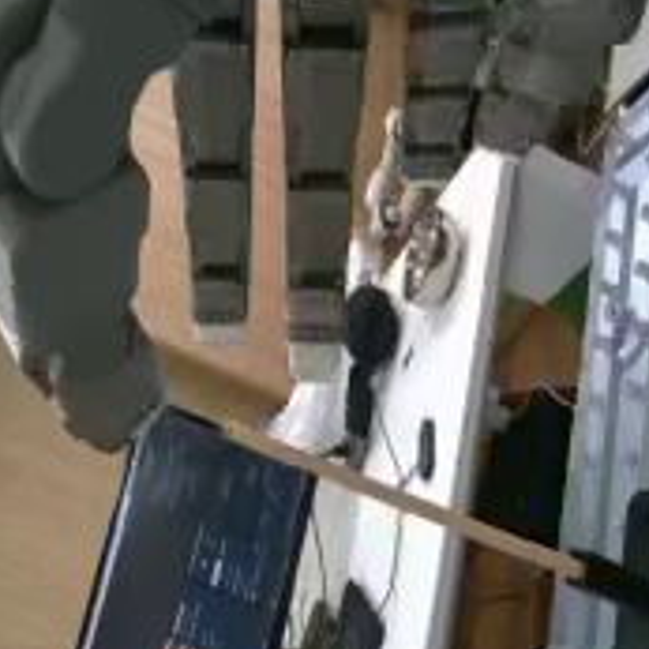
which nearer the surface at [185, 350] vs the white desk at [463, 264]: the white desk at [463, 264]
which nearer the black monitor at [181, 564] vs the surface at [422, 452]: the surface at [422, 452]
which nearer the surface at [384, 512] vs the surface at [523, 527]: the surface at [384, 512]
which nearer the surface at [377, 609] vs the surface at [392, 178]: the surface at [377, 609]
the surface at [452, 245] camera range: 72.5 cm
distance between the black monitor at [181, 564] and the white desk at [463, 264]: 58.6 cm
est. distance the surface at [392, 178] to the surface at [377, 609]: 231.2 cm
